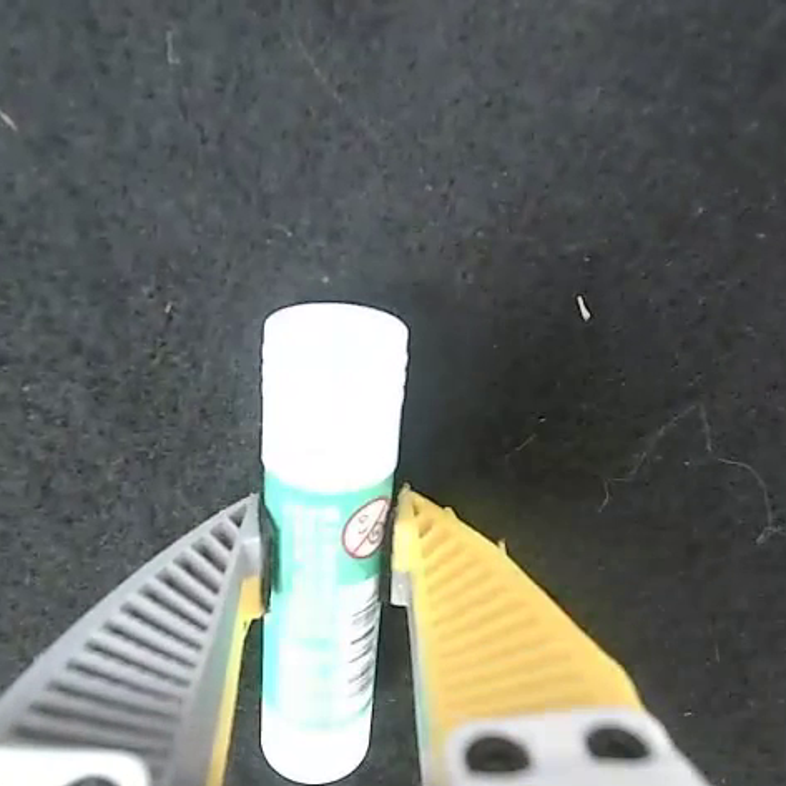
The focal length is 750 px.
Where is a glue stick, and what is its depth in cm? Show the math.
Pixel: (331, 497)
Opposite edges: (263, 543), (383, 543)
Apparent span = 383 - 263 = 120 px
True span ≈ 1.9 cm
Depth = focal length · true span / apparent span = 750 · 1.9 / 120 = 11.9 cm
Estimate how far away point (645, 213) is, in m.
0.116
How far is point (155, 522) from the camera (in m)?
0.139
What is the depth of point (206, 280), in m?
0.120
